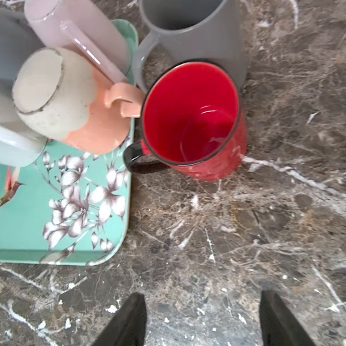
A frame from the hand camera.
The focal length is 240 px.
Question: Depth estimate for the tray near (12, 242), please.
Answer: 35.6 centimeters

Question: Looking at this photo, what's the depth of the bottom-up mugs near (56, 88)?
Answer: 23.3 centimeters

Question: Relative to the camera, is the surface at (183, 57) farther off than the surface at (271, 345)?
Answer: Yes

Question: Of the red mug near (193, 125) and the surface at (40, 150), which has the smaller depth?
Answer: The red mug near (193, 125)

